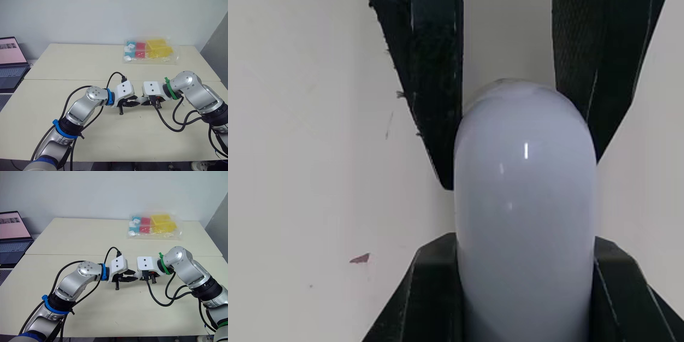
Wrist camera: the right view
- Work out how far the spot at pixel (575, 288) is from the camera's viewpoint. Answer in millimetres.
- 66 mm
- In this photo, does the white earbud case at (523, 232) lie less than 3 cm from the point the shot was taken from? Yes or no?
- No
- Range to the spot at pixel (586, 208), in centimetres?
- 6.6 cm
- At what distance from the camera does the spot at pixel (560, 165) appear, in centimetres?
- 6.4 cm
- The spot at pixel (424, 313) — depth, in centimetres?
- 6.8 cm
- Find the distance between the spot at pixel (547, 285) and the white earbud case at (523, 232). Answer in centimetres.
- 0.8 cm
